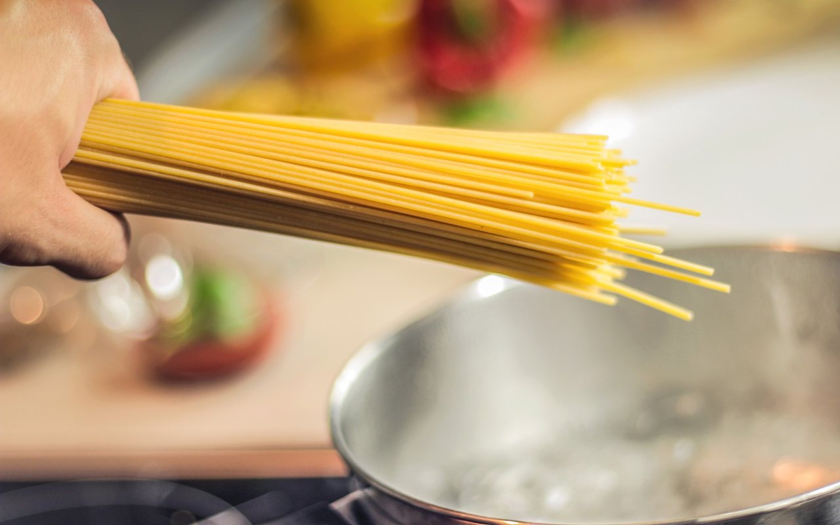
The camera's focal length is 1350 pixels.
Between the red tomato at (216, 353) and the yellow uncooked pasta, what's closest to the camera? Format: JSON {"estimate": "yellow uncooked pasta"}
